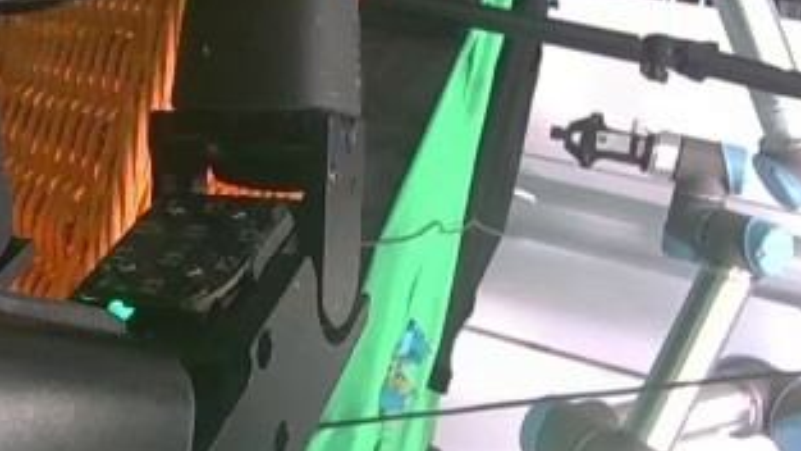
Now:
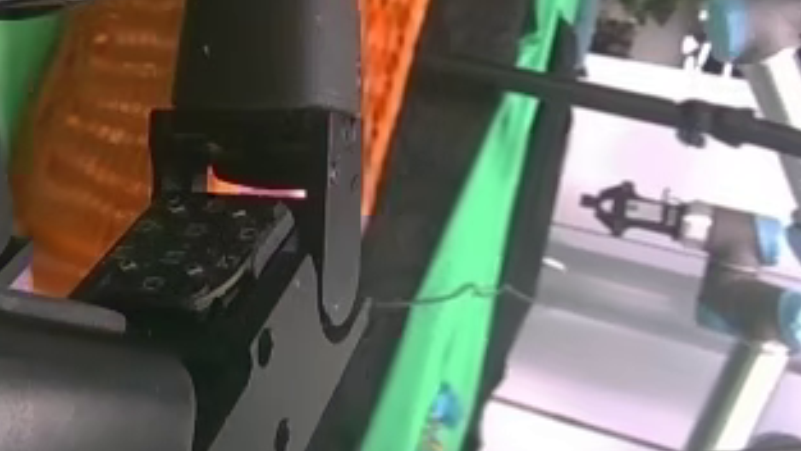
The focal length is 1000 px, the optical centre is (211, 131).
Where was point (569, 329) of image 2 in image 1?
[537, 258]
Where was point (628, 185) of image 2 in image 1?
[597, 117]
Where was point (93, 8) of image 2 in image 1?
out of view
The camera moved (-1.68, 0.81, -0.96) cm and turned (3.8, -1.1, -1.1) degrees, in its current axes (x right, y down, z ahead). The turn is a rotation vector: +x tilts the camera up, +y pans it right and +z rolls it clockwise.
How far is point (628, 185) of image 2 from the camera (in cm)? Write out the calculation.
Same point in image 1: (597, 117)
Lens distortion: small
Corrected for the turn = (597, 117) rotated by (-3.8, 1.1, 1.1) degrees = (619, 191)
Disparity in x = 619 − 628 = -9 px, too small to triangulate
Depth ≈ 150.4 cm
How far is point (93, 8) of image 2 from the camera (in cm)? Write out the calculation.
Same point in image 1: out of view, so can't triangulate
Depth ≈ 34.7 cm
